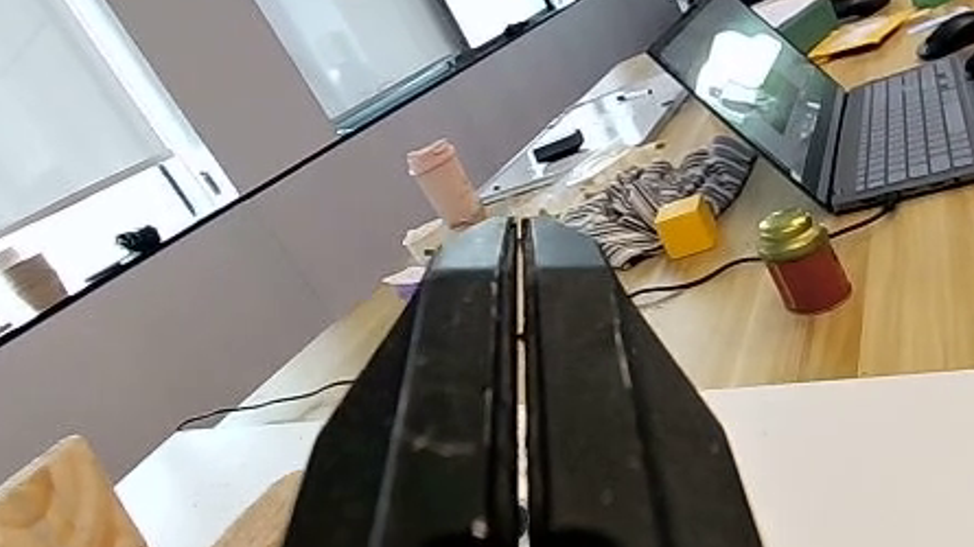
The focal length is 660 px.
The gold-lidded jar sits 519 mm from the camera.
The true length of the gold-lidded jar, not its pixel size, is 86 mm.
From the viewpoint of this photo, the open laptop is 746 mm away.
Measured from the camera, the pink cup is 1170 mm away.
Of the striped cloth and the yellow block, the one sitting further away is the striped cloth.
